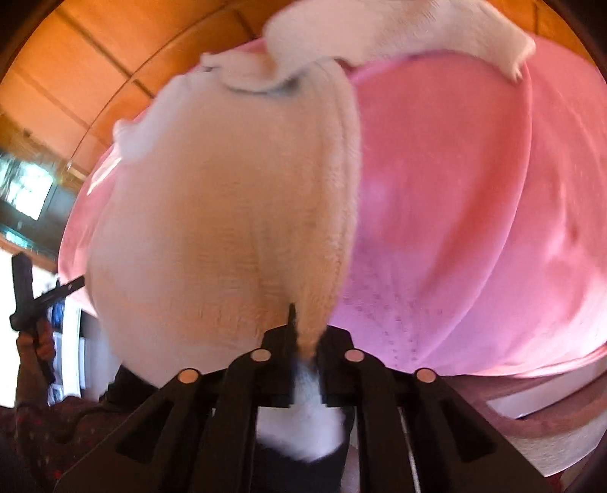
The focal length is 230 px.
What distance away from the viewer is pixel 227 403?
0.169 ft

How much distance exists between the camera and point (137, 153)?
259 millimetres

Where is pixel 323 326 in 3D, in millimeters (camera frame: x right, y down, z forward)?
(10, 31, 92)

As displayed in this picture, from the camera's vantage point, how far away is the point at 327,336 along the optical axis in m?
0.09

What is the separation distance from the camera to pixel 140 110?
50.3 cm

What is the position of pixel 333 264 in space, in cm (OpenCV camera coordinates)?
(1.4, 0.6, 9.9)

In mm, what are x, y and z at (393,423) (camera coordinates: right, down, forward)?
(23, 43, 43)

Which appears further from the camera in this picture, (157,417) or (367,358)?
(367,358)

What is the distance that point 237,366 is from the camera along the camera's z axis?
0.07 metres

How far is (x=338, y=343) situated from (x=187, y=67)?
26.90 inches

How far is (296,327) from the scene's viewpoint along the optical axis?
0.09 metres

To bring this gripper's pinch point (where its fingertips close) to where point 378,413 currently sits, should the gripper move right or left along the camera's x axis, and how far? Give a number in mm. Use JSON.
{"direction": "right", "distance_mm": 19}

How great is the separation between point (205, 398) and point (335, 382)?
4.2cm

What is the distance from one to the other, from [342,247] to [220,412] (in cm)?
7.9

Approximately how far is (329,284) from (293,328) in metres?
0.02

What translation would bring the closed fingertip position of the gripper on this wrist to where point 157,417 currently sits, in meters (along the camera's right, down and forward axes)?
(-0.042, 0.011, -0.085)

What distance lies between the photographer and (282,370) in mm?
69

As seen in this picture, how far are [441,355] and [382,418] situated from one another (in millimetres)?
95

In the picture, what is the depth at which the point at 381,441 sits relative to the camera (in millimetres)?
39

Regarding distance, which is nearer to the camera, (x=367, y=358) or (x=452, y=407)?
(x=452, y=407)

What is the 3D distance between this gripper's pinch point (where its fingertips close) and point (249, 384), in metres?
0.07

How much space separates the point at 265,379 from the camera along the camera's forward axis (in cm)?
6.6

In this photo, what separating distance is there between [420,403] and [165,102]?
430mm
